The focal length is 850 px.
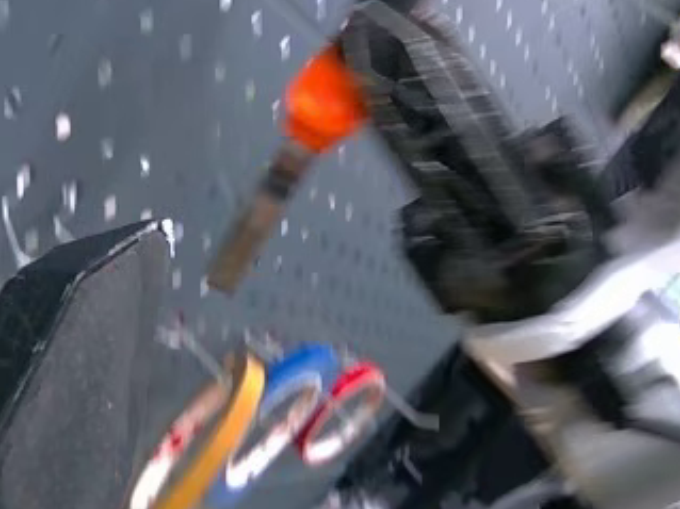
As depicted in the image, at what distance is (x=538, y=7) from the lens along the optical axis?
1.640ft

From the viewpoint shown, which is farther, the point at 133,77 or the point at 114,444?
the point at 133,77

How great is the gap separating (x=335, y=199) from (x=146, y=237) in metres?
0.372

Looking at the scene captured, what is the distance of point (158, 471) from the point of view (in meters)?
0.434

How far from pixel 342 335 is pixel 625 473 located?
12.75 inches

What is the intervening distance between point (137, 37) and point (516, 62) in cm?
30.0

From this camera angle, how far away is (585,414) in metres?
0.299

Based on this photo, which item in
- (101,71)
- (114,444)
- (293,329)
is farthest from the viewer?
(293,329)

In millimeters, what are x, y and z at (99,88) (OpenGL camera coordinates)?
(-84, 59, -297)

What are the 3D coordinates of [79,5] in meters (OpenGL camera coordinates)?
(-0.083, 0.080, -0.269)

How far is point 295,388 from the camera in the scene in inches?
21.95

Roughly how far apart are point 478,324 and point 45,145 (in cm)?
16.2

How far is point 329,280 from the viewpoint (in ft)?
1.747

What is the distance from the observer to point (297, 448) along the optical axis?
2.233 ft

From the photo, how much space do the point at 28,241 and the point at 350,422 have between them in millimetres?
428

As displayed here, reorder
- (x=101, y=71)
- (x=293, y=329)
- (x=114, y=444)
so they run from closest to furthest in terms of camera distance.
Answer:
(x=114, y=444)
(x=101, y=71)
(x=293, y=329)

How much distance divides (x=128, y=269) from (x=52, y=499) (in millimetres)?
29

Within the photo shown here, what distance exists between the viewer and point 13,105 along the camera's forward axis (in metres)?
0.277

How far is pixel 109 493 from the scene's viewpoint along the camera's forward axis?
0.289ft

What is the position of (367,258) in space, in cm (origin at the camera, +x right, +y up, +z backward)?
(1.8, -0.2, -55.2)

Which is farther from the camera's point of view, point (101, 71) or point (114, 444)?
point (101, 71)

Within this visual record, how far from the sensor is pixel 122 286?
93mm
